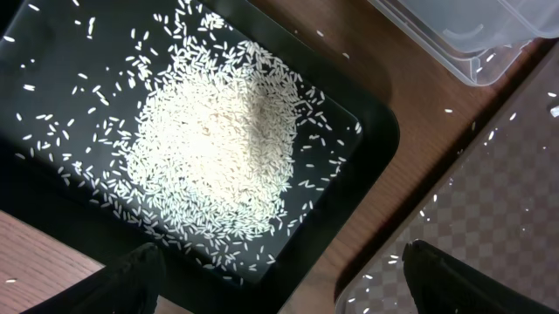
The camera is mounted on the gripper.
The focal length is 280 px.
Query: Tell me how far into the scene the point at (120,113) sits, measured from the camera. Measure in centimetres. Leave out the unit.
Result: 20.2
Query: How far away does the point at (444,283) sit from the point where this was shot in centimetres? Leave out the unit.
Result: 7.0
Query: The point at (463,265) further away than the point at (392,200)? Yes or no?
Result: no
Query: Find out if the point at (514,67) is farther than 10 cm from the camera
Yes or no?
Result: yes
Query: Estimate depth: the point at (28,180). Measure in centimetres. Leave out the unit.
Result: 19.9
